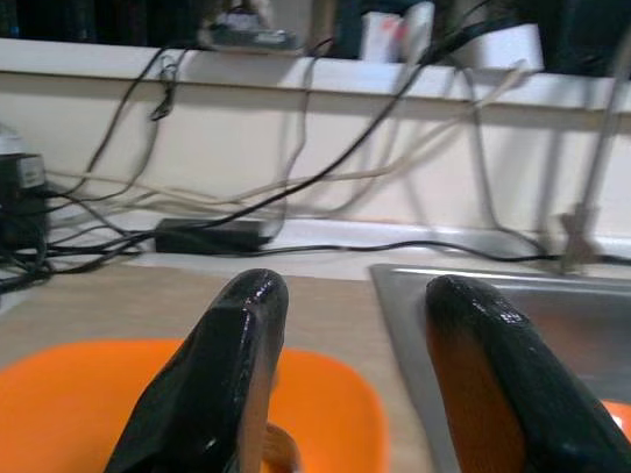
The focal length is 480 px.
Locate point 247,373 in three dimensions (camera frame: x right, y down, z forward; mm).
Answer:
(-9, 19, 65)

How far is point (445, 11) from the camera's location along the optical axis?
616mm

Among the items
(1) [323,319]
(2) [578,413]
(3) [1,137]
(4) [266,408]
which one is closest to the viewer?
(2) [578,413]

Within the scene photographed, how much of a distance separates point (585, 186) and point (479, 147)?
5.42 inches

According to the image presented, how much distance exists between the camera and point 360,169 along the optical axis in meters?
0.632

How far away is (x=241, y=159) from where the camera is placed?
624 mm

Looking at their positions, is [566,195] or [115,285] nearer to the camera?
[115,285]

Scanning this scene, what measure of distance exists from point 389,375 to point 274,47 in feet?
1.241

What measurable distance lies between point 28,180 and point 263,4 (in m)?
0.370

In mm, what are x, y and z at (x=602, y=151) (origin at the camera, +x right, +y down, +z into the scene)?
(342, -101, 561)

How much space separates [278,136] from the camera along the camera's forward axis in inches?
24.20

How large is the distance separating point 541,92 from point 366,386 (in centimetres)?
46.2

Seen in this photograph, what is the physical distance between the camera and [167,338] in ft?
1.267

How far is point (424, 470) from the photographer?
26.0cm

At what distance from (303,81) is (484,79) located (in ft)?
0.712

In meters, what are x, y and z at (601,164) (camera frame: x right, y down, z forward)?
(0.345, -0.087, 0.567)

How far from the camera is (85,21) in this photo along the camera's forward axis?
627 mm

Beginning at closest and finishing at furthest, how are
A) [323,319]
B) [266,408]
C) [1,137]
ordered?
[266,408]
[323,319]
[1,137]

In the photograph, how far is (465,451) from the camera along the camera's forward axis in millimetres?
81

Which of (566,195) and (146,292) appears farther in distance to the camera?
(566,195)

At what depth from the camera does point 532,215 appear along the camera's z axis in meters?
0.658

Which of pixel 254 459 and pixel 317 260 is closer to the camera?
pixel 254 459

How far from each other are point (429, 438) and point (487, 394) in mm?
244
